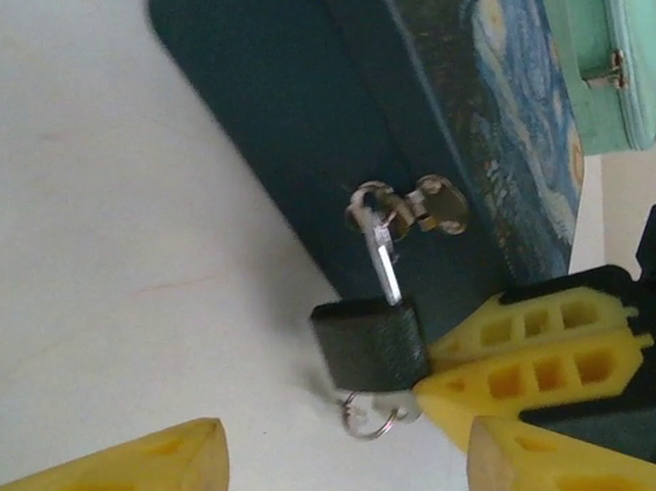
[request] Please tell me whether pixel [95, 128] or pixel [637, 133] is farther from the camera.
[reply] pixel [637, 133]
[request] How far into the scene is pixel [347, 313], counting from the camera, in cm? Leave out the unit.
[reply] 15.7
[request] Out of the tin box @ [310, 122] and pixel [548, 121], which one is the farther away?
[reply] pixel [548, 121]
[request] Which of pixel [486, 139] and pixel [438, 307] is at the front, depth-wise?
[reply] pixel [486, 139]
[request] What is the depth value of the padlock @ [367, 343], in cm? Leave out the unit.
[reply] 15.4
[request] Determine whether pixel [522, 351] is positioned at a distance of less than 10 cm from the camera. Write 1 for yes and 0 for no.
[reply] 0
[request] how far away is the tin box @ [310, 122] from the padlock @ [367, 343]
Measure in cm. Leave out the unit.
[reply] 6.5
